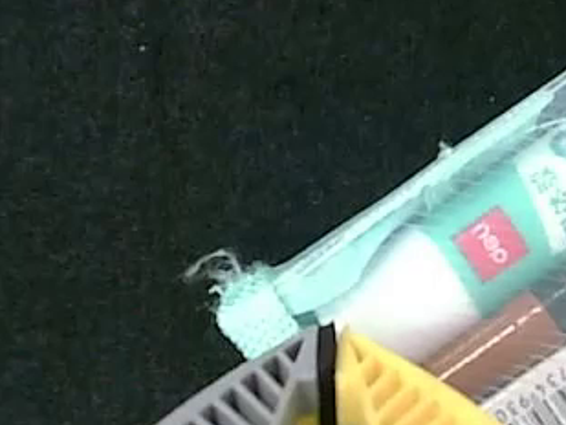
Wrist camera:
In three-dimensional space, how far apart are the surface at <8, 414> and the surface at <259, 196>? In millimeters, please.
74 mm

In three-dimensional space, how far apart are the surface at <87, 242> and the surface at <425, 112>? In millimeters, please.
86 mm

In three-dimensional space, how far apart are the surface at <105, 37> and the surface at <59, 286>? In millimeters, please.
61 mm

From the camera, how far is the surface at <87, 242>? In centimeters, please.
19.8 cm

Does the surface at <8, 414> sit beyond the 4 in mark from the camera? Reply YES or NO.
YES

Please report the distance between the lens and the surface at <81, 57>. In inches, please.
8.2 in

